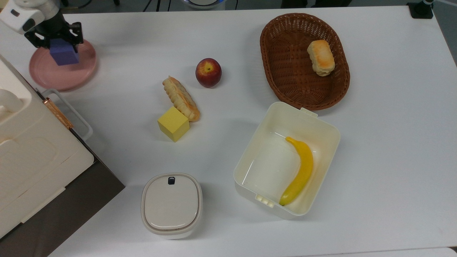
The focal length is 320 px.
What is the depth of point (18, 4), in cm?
69.4
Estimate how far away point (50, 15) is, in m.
0.739
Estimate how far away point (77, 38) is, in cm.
86.3
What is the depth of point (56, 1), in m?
0.743
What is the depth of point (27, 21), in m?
0.705
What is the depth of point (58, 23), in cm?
78.2
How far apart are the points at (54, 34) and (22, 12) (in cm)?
13.3
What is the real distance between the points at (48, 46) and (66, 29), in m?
0.091
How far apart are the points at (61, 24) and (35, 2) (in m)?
0.107
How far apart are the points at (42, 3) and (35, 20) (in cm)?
4.4
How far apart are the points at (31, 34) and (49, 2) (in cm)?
15.7
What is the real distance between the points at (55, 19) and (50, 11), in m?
0.035
